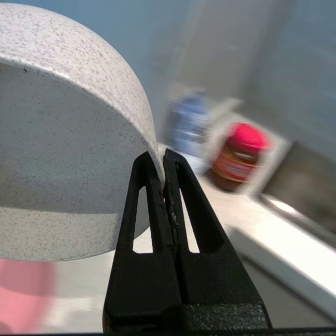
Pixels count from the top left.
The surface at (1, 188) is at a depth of 18.1 cm.
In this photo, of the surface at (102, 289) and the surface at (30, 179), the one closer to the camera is the surface at (30, 179).
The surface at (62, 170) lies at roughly 19.4 cm from the camera.
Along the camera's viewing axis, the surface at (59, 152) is 19.0 cm out.
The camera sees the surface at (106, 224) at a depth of 18.5 cm.
